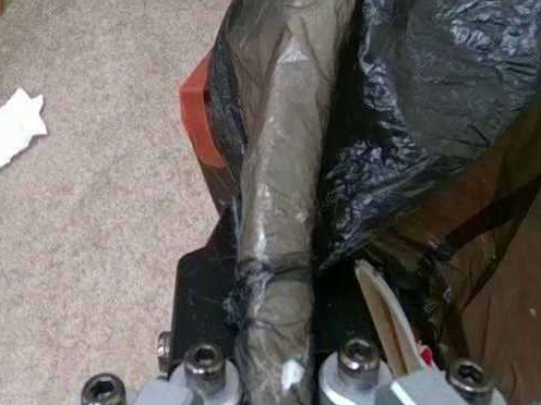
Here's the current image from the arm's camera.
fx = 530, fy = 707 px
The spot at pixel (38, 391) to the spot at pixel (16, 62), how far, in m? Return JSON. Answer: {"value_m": 0.491}
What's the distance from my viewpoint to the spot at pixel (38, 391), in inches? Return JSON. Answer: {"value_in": 22.7}
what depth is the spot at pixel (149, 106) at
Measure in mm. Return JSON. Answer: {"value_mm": 807}
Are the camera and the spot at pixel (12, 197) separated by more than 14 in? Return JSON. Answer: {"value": true}
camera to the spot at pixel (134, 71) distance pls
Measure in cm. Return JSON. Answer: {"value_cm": 84.8}
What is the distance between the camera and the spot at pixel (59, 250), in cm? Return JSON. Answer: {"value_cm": 67.4}
